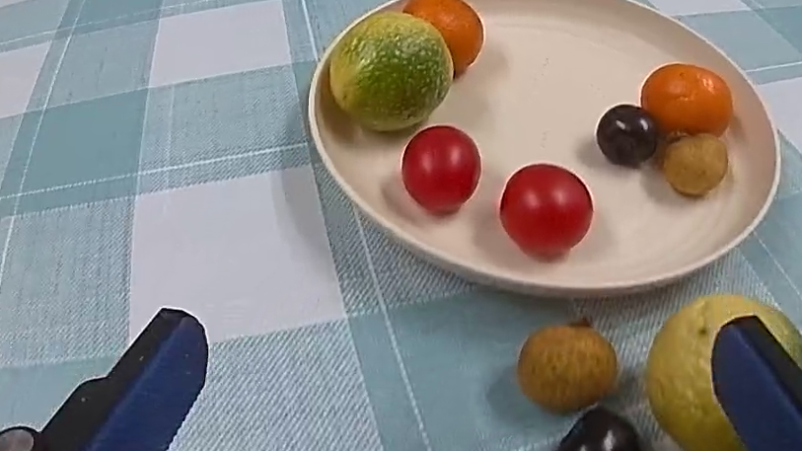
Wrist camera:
The width across the large green-yellow fruit near (389, 71) works out to 5.8 cm.
Measured point to point, the large green-yellow fruit near (389, 71) and the cream plate near (570, 53) are 13.7 cm apart.
The range from the camera to the large green-yellow fruit near (389, 71) is 27.3 cm.
